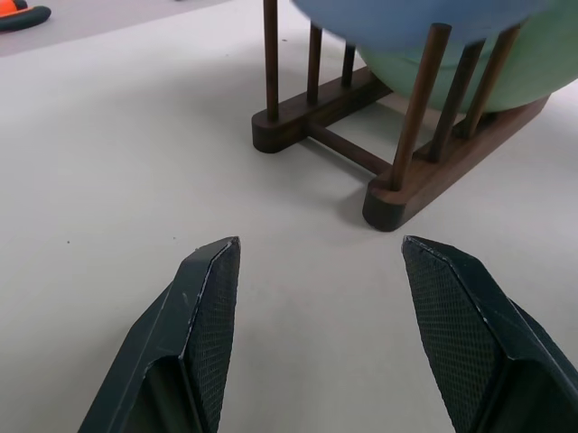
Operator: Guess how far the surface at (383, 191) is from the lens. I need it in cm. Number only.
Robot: 18.3
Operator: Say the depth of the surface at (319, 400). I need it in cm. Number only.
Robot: 11.8
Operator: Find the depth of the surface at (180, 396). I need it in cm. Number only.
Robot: 6.1
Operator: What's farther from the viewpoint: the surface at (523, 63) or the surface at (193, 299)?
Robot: surface at (523, 63)
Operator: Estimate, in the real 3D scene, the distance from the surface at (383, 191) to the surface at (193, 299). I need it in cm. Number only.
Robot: 13.6
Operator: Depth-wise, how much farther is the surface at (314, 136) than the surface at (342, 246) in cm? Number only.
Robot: 5.3
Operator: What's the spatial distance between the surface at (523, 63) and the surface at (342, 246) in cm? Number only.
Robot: 14.0
